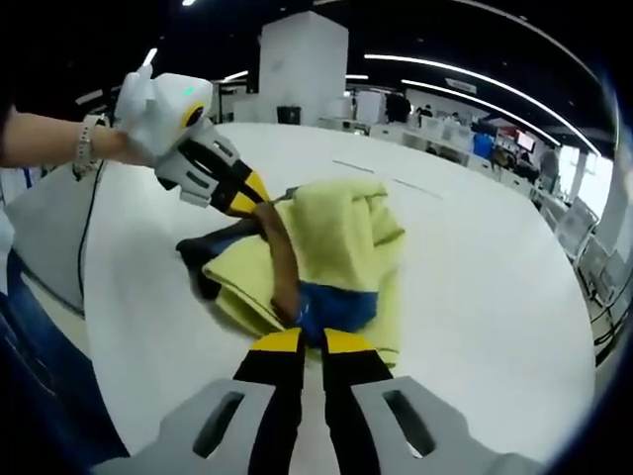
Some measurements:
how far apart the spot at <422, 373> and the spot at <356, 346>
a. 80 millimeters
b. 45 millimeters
a
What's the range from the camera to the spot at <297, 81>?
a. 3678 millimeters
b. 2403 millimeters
b
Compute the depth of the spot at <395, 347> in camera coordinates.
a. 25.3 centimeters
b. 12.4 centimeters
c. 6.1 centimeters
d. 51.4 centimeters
b
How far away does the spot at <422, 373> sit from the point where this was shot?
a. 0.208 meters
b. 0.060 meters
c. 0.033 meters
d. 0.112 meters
d
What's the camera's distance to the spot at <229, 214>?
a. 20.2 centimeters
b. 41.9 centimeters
a
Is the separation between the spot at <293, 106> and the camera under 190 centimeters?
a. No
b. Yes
a
